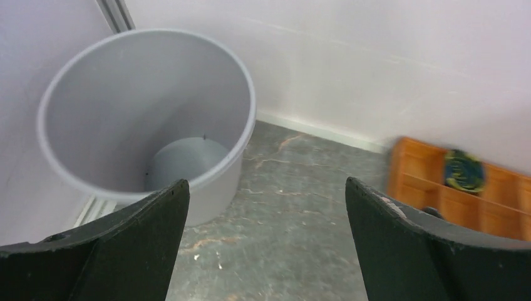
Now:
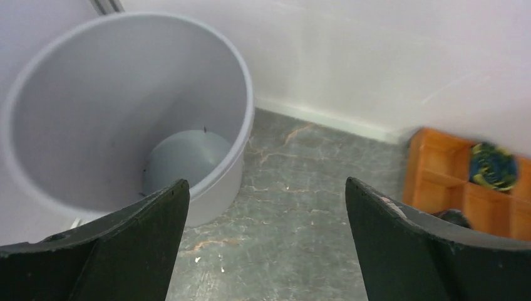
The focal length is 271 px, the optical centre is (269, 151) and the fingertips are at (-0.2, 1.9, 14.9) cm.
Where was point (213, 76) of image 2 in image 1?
[218, 86]
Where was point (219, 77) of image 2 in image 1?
[223, 87]
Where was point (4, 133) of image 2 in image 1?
[38, 128]
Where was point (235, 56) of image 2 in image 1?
[240, 68]
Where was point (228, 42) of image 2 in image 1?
[235, 57]
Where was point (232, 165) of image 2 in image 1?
[229, 165]
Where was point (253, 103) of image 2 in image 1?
[255, 112]
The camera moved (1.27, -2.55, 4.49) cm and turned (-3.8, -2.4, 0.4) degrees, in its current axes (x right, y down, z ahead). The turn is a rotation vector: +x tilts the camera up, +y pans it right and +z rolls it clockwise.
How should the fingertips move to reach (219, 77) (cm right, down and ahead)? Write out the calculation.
In image 1: (223, 87)
Lens distortion: small
With the camera's turn undone = (223, 87) rotated by (3.8, 2.4, -0.4) degrees = (233, 68)
Shift in x = 233 - 219 = 14 px
Pixels from centre = 233 - 269 = -36 px
Depth = (focal length * move right - pixels from centre * move ahead) / shift = (271 * 1.27 - (-36) * 4.49) / 14 = (344.17 - (-161.64)) / 14 = 505.81 / 14 = 36.1 cm
Right of the camera = (x - centre x) * depth / focal length = (219 - 269) * 36.1 / 271 = -6.7 cm
Down from the camera = (y - centre y) * depth / focal length = (77 - 151) * 36.1 / 271 = -9.9 cm
Offset = (right, down, depth) - fingertips = (-6.7, -9.9, 36.1) - (-0.2, 1.9, 14.9) = (-6.5, -11.8, 21.2) cm
Is that point where the fingertips would close? no
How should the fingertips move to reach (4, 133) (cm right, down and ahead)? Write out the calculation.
In image 1: (38, 128)
Lens distortion: small
With the camera's turn undone = (38, 128) rotated by (3.8, 2.4, -0.4) degrees = (55, 112)
Shift in x = 55 - 4 = 51 px
Pixels from centre = 55 - 269 = -214 px
Depth = (focal length * move right - pixels from centre * move ahead) / shift = (271 * 1.27 - (-214) * 4.49) / 51 = (344.17 - (-960.86)) / 51 = 1305.03 / 51 = 25.6 cm
Right of the camera ~ -25.4 cm
Down from the camera ~ -1.7 cm
Offset = (right, down, depth) - fingertips = (-25.4, -1.7, 25.6) - (-0.2, 1.9, 14.9) = (-25.2, -3.6, 10.7) cm
Is that point where the fingertips would close? no
